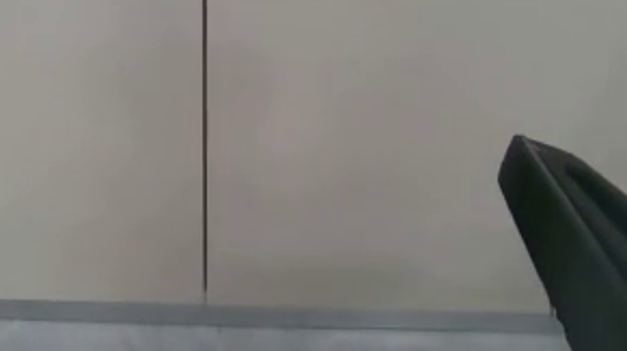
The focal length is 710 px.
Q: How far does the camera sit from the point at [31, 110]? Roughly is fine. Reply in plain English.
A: The point at [31, 110] is at a depth of 54cm.
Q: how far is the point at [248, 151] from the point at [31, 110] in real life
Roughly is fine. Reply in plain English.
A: The distance of the point at [31, 110] from the point at [248, 151] is about 18cm.
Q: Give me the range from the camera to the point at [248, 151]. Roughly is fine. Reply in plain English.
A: The point at [248, 151] lies at roughly 60cm from the camera.
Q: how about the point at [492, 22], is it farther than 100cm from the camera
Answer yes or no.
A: no
